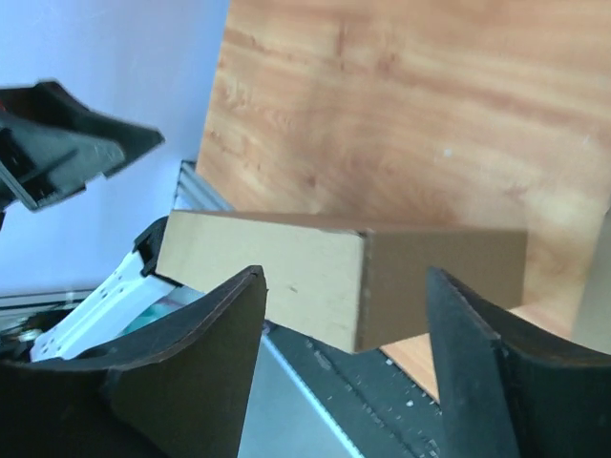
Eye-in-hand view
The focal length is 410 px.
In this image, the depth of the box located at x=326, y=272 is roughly 8 inches.
